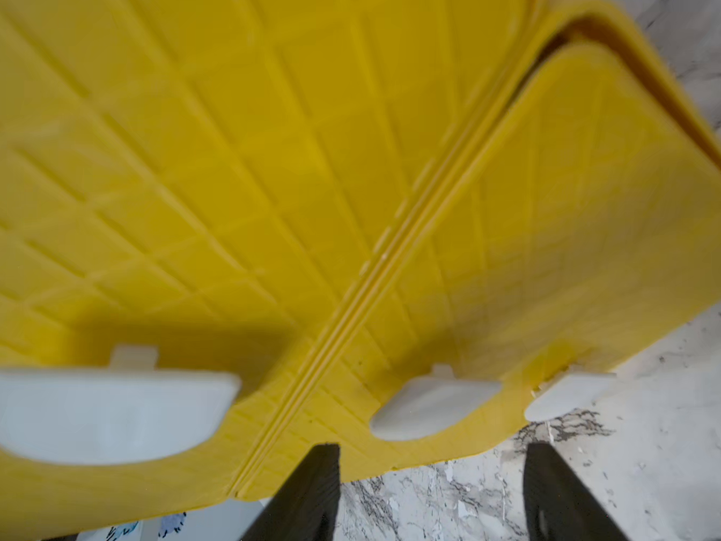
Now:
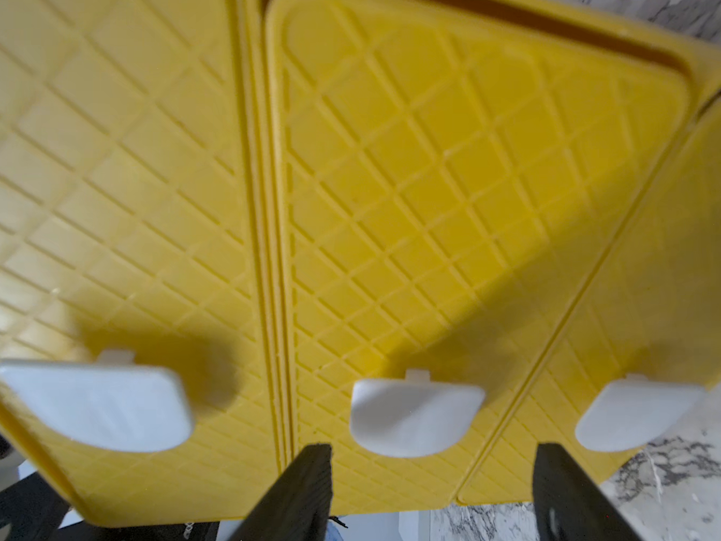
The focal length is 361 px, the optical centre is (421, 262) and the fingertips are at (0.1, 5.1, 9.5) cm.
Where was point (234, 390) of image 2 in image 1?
[258, 386]
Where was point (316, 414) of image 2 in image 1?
[325, 404]
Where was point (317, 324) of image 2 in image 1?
[385, 326]
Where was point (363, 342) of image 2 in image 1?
[415, 340]
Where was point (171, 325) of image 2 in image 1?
[232, 322]
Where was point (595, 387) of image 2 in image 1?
[545, 374]
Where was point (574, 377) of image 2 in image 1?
[534, 367]
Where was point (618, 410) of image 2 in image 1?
[562, 394]
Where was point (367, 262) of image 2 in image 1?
[469, 279]
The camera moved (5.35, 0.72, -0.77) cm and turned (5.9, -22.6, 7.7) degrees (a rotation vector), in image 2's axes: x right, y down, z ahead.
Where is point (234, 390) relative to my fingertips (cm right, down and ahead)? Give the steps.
Same point in image 1: (258, 386)
Lens distortion: small
With the camera's turn undone = (258, 386) rotated by (-5.9, 22.6, -7.7) degrees = (426, 428)
Disparity in x = 426 - 234 = 192 px
Pixels from centre = 426 - 421 = 5 px
Depth = (focal length * move right - pixels from centre * move ahead) / disparity = (361 * 5.35 - 5 * (-0.77)) / 192 = (1931.35 - (-3.85)) / 192 = 1935.2 / 192 = 10.1 cm
Right of the camera ≈ -5.3 cm
Down from the camera ≈ 3.3 cm
Offset = (right, down, depth) - fingertips = (-5.3, 3.3, 10.1) - (0.1, 5.1, 9.5) = (-5.4, -1.8, 0.6) cm
Between the fingers? no
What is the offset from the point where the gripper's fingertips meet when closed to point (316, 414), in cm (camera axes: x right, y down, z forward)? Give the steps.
Same point in image 1: (325, 404)
Lens distortion: small
With the camera's turn undone = (325, 404) rotated by (-5.9, 22.6, -7.7) degrees = (492, 449)
Disparity in x = 492 - 316 = 176 px
Pixels from centre = 492 - 421 = 71 px
Depth = (focal length * move right - pixels from centre * move ahead) / disparity = (361 * 5.35 - 71 * (-0.77)) / 176 = (1931.35 - (-54.67)) / 176 = 1986.02 / 176 = 11.3 cm
Right of the camera ≈ -3.2 cm
Down from the camera ≈ 4.4 cm
Offset = (right, down, depth) - fingertips = (-3.2, 4.4, 11.3) - (0.1, 5.1, 9.5) = (-3.3, -0.7, 1.8) cm
Between the fingers? no
